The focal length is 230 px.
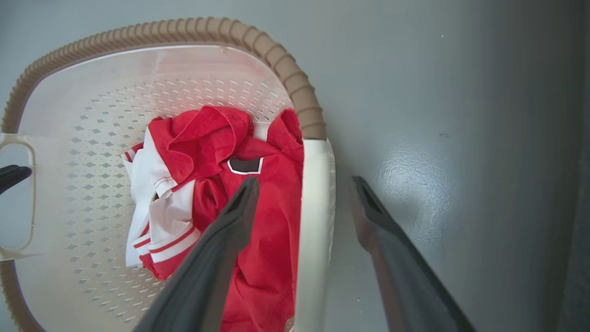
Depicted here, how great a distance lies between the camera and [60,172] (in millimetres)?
206

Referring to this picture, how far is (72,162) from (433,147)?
34.0 centimetres

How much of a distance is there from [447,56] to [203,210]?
0.842ft

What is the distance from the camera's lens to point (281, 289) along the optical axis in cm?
16.2

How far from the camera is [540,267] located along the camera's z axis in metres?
0.169

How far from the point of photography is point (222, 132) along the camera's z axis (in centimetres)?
20.4

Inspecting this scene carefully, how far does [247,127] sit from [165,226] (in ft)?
0.362

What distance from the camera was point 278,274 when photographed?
16.2cm

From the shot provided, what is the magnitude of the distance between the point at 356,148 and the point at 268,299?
0.150 m

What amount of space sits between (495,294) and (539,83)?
0.178 meters

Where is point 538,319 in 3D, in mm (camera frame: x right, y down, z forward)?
(199, 125, 167)

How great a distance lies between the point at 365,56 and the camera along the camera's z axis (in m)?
0.223

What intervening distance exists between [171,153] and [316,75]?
0.161m

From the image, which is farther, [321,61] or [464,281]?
[321,61]

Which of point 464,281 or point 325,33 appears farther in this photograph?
point 325,33

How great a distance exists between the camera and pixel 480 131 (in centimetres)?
18.7

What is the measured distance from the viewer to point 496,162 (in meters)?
0.183

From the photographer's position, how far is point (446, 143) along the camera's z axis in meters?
0.196

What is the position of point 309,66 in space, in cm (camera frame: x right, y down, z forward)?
(1.7, -10.5, 23.9)

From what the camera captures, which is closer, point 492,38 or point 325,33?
point 492,38

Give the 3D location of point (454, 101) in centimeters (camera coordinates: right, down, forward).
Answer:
(14.1, -5.6, 19.5)
